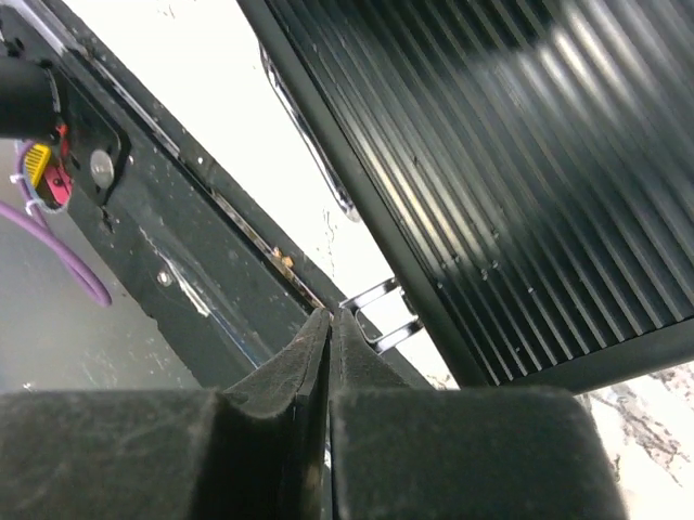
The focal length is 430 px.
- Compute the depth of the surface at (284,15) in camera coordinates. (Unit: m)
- About 0.157 meters from the camera.
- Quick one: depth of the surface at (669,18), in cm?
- It's 10.3 centimeters away.
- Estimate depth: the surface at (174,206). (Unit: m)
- 0.309 meters or so.
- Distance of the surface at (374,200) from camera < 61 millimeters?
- nope
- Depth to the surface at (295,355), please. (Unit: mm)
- Approximately 98 millimeters.
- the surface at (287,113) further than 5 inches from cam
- yep
